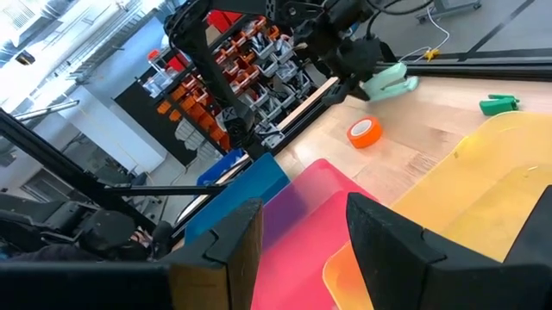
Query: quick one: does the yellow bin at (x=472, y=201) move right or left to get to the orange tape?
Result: left
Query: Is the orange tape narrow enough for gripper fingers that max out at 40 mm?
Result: no
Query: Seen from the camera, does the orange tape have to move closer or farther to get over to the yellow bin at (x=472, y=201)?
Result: closer
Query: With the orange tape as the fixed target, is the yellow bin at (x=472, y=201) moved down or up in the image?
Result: up
